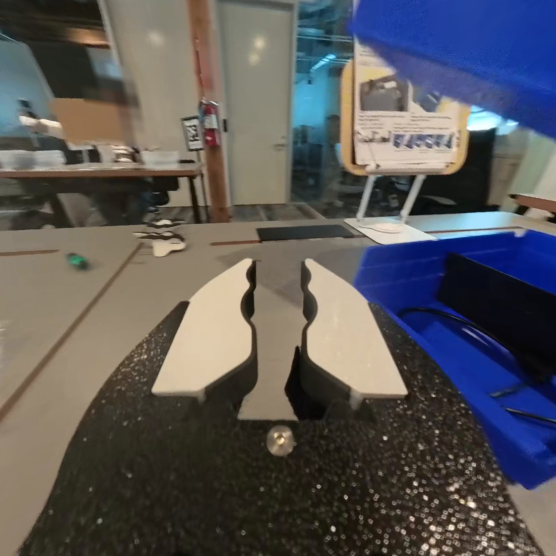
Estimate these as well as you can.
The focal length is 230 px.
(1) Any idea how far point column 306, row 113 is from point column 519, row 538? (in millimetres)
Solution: Somewhere around 4292 mm.
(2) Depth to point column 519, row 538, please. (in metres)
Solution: About 0.041 m.
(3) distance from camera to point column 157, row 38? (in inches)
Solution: 110.0 in or so.
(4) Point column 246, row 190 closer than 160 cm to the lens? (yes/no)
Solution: no
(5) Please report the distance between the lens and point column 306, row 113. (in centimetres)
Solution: The camera is 349.8 cm from point column 306, row 113.
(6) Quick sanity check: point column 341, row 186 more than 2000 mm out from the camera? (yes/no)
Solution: yes
